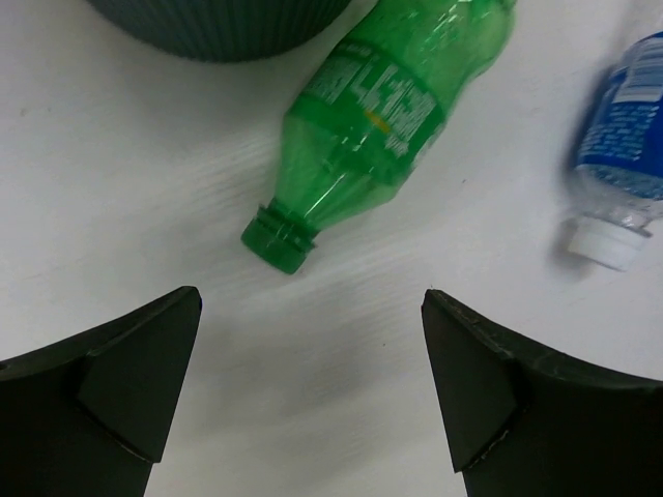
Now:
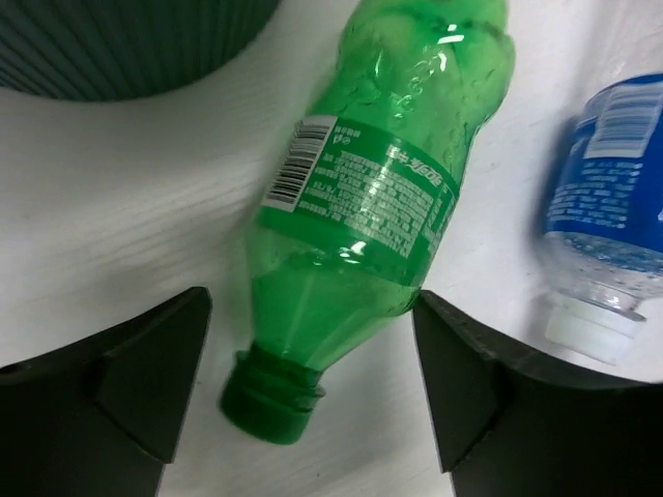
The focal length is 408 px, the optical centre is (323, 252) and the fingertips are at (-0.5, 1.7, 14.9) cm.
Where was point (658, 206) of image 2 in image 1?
out of view
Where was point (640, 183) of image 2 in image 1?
[655, 123]
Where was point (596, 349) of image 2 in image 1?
[609, 258]
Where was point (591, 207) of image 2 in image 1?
[613, 143]
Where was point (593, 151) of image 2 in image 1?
[620, 96]
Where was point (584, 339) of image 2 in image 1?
[600, 250]
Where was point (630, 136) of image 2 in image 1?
[653, 83]
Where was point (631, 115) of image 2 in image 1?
[657, 64]
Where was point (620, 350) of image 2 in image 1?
[628, 259]
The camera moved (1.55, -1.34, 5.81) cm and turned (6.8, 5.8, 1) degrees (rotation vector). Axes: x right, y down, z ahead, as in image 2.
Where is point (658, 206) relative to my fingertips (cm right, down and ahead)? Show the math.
Match in image 1: out of view, so can't triangulate
Depth: about 15.0 cm
Right of the camera: about 12.5 cm
Down from the camera: about -1.7 cm
From the fingertips = (right, down, depth) - fingertips = (12.5, -1.7, 15.0) - (-0.5, 1.7, 14.9) = (13.0, -3.4, 0.1) cm
Between the fingers? no
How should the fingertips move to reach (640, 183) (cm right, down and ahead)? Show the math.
Match in image 1: (655, 123)
Lens distortion: small
Without the rotation = (655, 123) rotated by (-6.8, -5.8, -1) degrees = (582, 177)
Parallax in x = 582 - 640 = -58 px
Pixels from centre = 582 - 323 = 259 px
Depth = (focal length * move right - pixels from centre * move ahead) / parallax = (408 * 1.55 - 259 * 5.81) / (-58) = (632.4 - 1504.79) / (-58) = -872.39 / (-58) = 15.0 cm
Right of the camera: about 11.8 cm
Down from the camera: about -2.6 cm
From the fingertips = (right, down, depth) - fingertips = (11.8, -2.6, 15.0) - (-0.5, 1.7, 14.9) = (12.3, -4.3, 0.1) cm
Between the fingers? no
